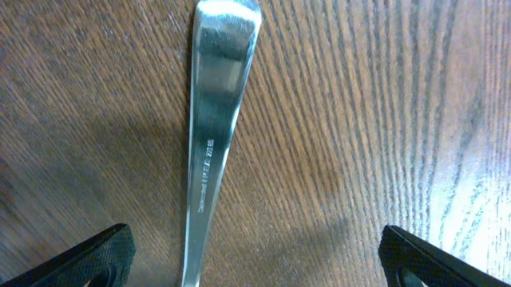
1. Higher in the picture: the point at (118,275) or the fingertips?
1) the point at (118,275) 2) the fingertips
2
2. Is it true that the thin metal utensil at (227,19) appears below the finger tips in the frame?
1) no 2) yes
1
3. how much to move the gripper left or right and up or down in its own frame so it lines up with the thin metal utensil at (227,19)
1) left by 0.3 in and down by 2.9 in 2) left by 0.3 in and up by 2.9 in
2
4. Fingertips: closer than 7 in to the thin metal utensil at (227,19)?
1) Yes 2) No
1
